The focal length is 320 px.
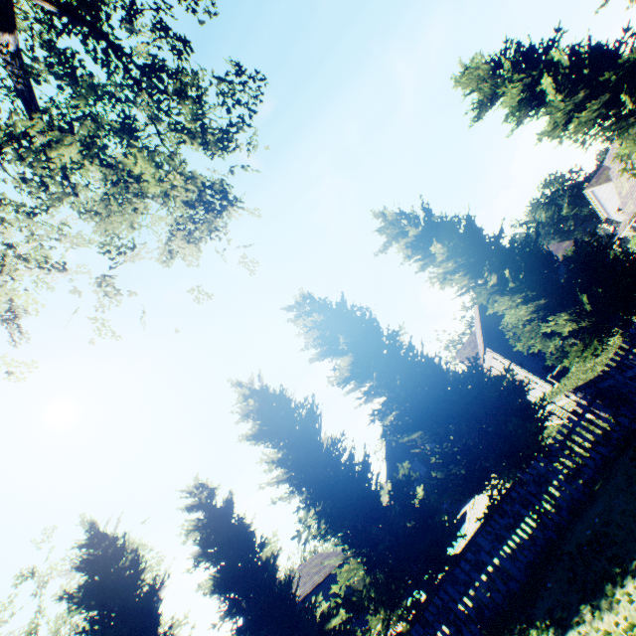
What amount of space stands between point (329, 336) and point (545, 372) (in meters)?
27.9

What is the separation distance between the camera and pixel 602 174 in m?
50.7

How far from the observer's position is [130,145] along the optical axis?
8.67m

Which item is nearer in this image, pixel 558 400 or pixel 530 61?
pixel 558 400

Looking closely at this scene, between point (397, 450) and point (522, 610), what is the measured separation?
32413 millimetres

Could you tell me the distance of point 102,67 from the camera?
5.96 metres

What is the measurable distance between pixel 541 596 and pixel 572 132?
18095 millimetres

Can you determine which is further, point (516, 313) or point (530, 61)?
point (530, 61)

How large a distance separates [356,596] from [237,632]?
15.9 ft

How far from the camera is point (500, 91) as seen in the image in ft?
52.0

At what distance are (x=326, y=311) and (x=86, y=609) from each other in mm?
16011

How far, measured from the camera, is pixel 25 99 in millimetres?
6855

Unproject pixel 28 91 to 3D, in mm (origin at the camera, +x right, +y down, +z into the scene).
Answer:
(-6056, -4727, 6648)

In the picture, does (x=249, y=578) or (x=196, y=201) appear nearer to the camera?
(x=196, y=201)

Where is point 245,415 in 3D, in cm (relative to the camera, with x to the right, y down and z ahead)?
(-350, 476, 1547)

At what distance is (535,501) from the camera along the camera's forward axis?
8227 millimetres

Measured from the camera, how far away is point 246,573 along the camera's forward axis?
1245 centimetres

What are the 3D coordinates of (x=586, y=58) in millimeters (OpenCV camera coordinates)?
(11154, -10783, 13195)

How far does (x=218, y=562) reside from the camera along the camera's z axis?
1223cm

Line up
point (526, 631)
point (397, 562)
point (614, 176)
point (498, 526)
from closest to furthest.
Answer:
point (526, 631) → point (498, 526) → point (397, 562) → point (614, 176)

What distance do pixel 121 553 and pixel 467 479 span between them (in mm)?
15810

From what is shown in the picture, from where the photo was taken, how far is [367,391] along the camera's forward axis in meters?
12.3

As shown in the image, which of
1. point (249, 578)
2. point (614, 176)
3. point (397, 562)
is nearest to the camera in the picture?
point (397, 562)
